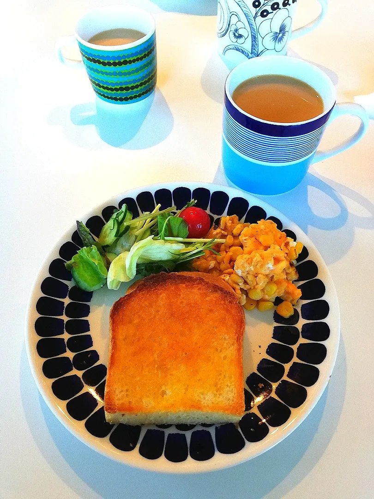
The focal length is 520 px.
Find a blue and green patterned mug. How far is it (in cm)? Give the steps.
Location: (117, 60)
Opposite edges: (92, 11), (141, 100)
Size in the image = √((141 − 92)² + (100 − 11)²) = 102 px
Real size ≈ 10.0 cm
Distance = focal length × real size ÷ size in the image = 520 × 10.0 ÷ 102 = 51.0 cm
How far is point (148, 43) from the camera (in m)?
0.497
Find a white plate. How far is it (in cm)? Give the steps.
Location: (262, 351)
Opposite edges: (28, 351), (335, 354)
Size in the image = √((335 − 28)² + (354 − 351)²) = 307 px
Real size ≈ 22.8 cm
Distance = focal length × real size ÷ size in the image = 520 × 22.8 ÷ 307 = 38.6 cm
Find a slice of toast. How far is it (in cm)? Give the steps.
Location: (176, 353)
Opposite edges: (159, 422), (194, 272)
Size in the image = √((194 − 159)² + (422 − 272)²) = 154 px
Real size ≈ 11.2 cm
Distance = focal length × real size ÷ size in the image = 520 × 11.2 ÷ 154 = 37.8 cm
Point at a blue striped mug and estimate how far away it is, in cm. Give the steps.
Location: (279, 141)
Opposite edges: (234, 184), (325, 74)
Size in the image = √((325 − 234)² + (184 − 74)²) = 143 px
Real size ≈ 12.1 cm
Distance = focal length × real size ÷ size in the image = 520 × 12.1 ÷ 143 = 44.0 cm
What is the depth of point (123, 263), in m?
0.421
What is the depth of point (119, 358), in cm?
38.2
